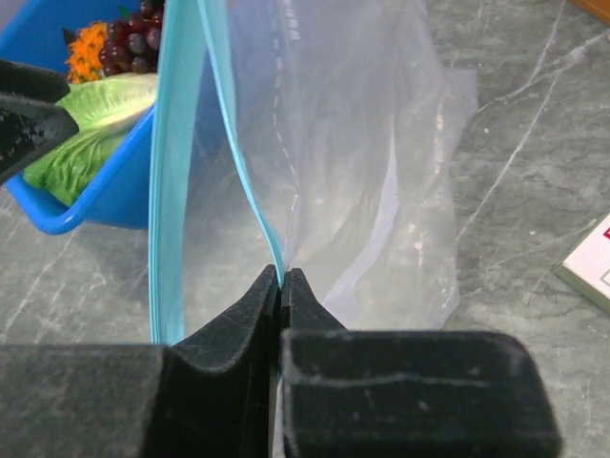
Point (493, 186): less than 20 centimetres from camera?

no

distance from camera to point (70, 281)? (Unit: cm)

Point (70, 281) lies at roughly 52.3 centimetres from the camera.

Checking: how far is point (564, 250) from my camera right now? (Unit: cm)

Point (564, 250) is at a depth of 35.1 centimetres.

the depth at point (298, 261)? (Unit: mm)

In camera coordinates, point (298, 261) has a depth of 415 millimetres.

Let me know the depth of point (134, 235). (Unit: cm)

Looking through the camera, point (134, 235) is about 50.8 centimetres away.

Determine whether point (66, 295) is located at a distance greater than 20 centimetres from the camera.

yes

